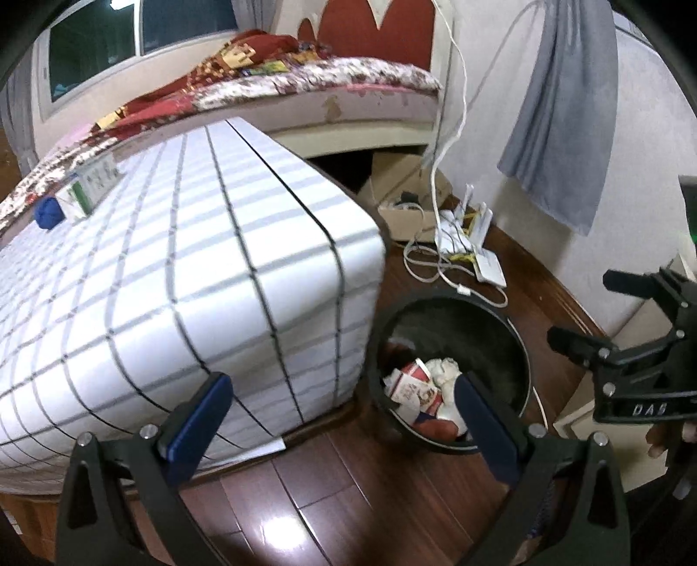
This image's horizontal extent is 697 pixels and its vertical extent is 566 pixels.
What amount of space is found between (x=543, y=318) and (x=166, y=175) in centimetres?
94.7

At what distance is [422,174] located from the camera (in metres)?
0.93

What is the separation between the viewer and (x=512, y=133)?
0.46 m

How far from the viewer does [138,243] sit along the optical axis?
0.507ft

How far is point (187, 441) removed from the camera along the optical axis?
65mm

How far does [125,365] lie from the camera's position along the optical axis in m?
0.10

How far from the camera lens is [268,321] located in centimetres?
14.0

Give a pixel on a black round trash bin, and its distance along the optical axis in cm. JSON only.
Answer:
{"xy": [519, 344], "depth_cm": 31.9}

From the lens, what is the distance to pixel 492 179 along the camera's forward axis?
745 millimetres

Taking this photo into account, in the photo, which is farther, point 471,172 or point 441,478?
point 471,172

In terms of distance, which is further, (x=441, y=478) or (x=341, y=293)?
(x=441, y=478)

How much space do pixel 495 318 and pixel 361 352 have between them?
249 mm

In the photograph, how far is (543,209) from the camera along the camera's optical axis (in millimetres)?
472

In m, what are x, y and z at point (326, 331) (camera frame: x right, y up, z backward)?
(-0.009, -0.024, -0.183)

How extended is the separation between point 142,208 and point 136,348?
0.537ft

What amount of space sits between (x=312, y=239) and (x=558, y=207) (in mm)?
614

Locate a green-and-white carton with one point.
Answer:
[89, 185]

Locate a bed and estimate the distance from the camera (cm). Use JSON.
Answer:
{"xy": [331, 79], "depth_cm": 54.9}

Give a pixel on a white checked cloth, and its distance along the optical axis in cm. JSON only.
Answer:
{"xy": [196, 279], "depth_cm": 12.6}

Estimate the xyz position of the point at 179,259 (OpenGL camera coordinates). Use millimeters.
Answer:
(-95, 22, -137)

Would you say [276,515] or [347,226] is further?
[276,515]
